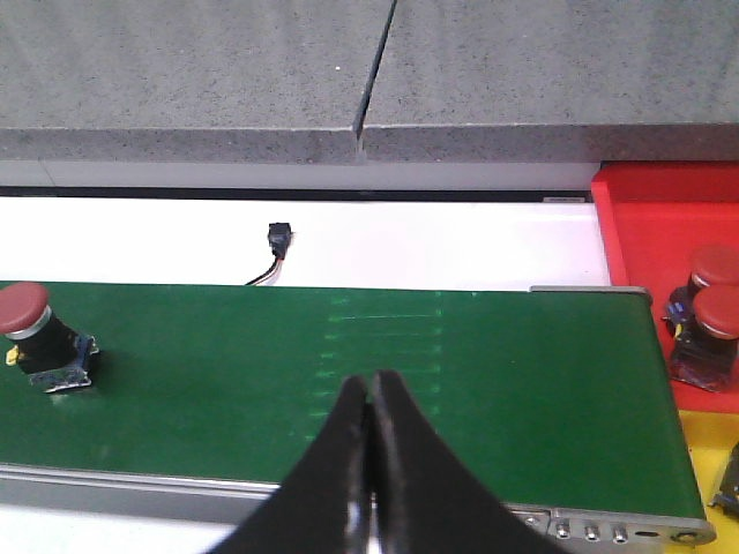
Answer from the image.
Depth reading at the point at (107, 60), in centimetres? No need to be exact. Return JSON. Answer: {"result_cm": 66}
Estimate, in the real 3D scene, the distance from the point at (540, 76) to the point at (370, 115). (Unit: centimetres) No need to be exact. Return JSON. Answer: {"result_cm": 17}
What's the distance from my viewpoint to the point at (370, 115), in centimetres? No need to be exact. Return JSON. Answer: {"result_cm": 52}
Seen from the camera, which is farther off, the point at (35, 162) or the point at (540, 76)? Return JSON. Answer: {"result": "point at (35, 162)"}
